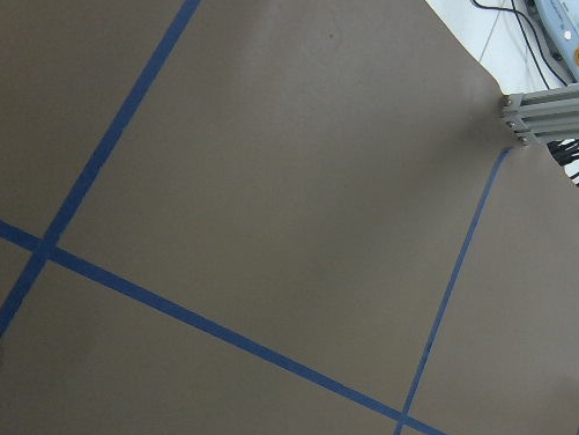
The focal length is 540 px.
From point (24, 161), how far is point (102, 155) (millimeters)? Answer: 49 mm
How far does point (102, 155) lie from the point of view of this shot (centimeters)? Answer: 39.0 cm
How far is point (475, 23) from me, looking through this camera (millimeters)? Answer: 777 mm
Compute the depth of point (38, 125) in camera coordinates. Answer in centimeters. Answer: 36.7 cm
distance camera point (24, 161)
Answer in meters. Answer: 0.363 m
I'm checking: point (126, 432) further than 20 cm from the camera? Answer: yes
